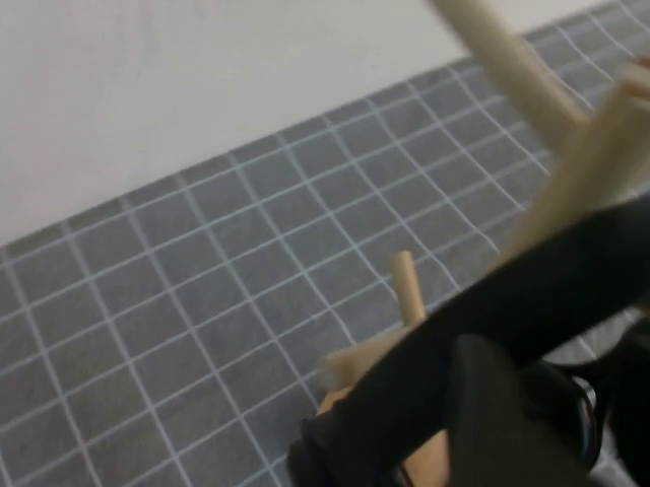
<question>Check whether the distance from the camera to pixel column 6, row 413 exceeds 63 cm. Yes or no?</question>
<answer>No.</answer>
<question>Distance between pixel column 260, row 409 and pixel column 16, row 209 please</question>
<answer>Measured in 3D, the distance from pixel column 260, row 409 to pixel column 16, row 209 is 25.3 cm.</answer>
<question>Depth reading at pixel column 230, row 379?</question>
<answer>Along the camera's viewing axis, pixel column 230, row 379 is 45.8 cm out.</answer>
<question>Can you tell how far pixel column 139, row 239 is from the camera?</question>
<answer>The range from the camera to pixel column 139, row 239 is 53.1 cm.</answer>
